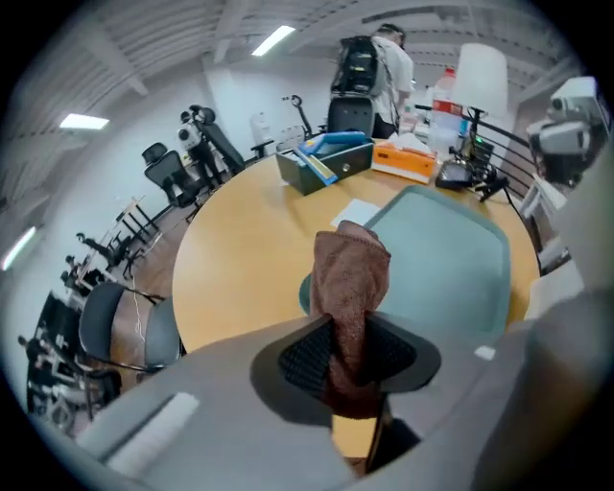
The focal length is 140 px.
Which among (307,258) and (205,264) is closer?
(307,258)

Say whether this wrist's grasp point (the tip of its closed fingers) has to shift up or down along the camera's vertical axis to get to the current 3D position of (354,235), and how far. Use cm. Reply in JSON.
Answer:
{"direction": "up", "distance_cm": 6.1}

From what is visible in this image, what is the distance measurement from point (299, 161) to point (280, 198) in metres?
0.101

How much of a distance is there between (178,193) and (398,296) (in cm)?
238.8

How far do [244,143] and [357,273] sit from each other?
4458mm

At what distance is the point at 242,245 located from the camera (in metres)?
0.264

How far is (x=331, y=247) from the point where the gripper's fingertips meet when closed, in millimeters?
52

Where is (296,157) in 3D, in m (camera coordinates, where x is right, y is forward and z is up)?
(-0.030, 0.317, 0.208)

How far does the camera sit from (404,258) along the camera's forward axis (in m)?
0.183

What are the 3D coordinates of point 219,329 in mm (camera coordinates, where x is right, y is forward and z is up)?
(-126, 166, -120)

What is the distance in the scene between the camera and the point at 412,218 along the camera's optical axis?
0.228 meters

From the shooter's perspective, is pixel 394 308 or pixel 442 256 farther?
pixel 442 256

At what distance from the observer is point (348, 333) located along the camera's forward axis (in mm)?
95

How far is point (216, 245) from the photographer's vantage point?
281mm

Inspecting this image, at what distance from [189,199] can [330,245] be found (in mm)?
2298

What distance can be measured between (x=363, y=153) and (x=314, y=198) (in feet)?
0.628

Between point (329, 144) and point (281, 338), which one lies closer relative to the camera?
point (281, 338)

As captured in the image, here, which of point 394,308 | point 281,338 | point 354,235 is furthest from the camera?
point 394,308

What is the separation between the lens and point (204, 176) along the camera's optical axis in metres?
1.948

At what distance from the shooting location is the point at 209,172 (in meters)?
2.360

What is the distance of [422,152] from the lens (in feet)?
0.816

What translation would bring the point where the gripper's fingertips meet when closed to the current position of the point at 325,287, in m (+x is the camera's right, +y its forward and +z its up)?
(0.005, 0.002, 0.019)

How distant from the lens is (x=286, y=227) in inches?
10.71

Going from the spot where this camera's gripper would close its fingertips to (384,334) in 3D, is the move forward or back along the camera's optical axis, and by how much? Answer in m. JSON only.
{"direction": "back", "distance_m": 0.031}

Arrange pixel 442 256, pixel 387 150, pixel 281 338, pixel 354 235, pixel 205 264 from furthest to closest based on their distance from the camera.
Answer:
pixel 387 150
pixel 205 264
pixel 442 256
pixel 354 235
pixel 281 338

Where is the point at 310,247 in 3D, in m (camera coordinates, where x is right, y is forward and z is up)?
(0.002, 0.230, -0.006)
